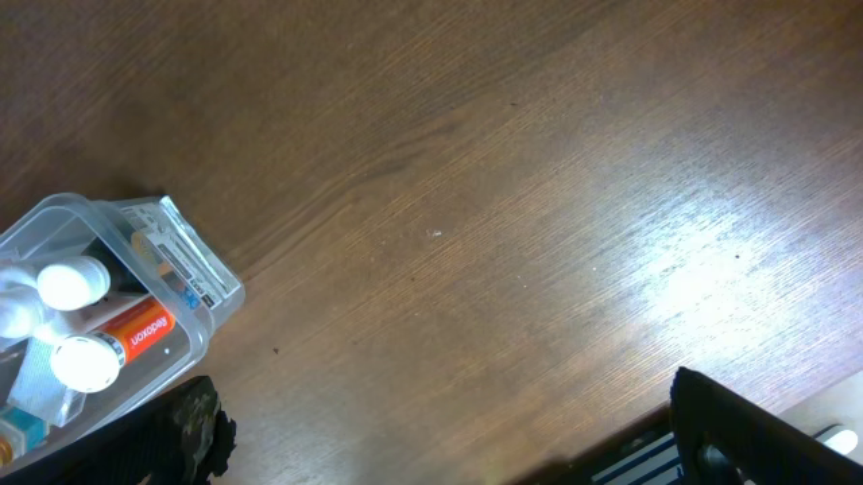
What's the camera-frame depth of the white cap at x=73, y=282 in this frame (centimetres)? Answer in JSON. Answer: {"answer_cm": 25.3}
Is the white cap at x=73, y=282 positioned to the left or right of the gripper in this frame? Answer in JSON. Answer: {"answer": "left"}
